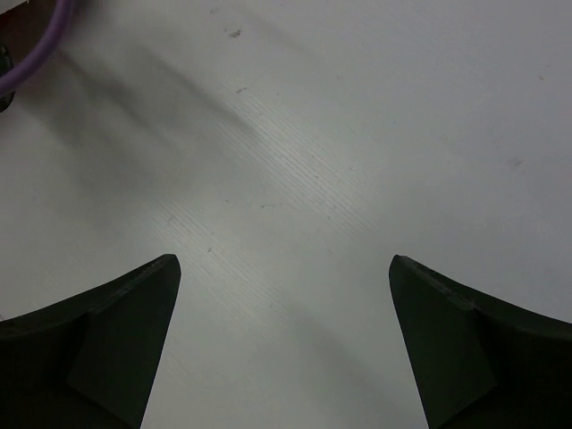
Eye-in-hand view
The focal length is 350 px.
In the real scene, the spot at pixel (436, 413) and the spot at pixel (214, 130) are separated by 305 millimetres, point to point.
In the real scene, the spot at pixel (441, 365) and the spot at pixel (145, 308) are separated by 92 millimetres, point to point.
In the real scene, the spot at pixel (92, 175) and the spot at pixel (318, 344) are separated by 290 millimetres, point to point.
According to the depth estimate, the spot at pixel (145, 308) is 114 millimetres from the camera.
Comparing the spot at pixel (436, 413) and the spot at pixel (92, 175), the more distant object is the spot at pixel (92, 175).
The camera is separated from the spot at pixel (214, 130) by 349 millimetres.
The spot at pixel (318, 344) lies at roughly 315 millimetres from the camera.
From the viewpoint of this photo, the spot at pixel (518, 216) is 290 millimetres away.
